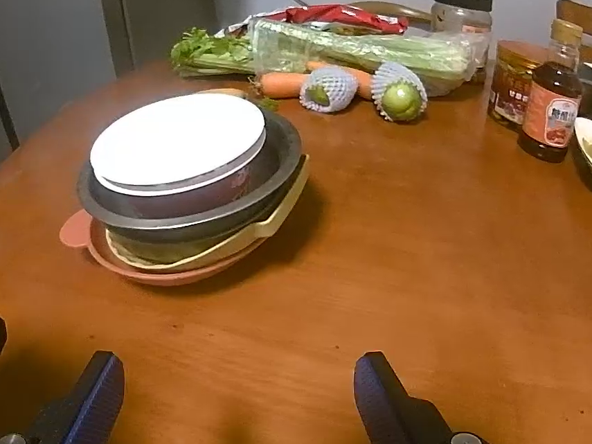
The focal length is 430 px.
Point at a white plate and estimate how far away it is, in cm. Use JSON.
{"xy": [172, 146], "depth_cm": 24.2}
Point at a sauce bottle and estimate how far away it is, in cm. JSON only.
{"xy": [556, 86], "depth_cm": 32.1}
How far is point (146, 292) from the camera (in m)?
0.28
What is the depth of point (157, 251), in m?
0.24
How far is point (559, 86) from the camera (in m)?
0.32
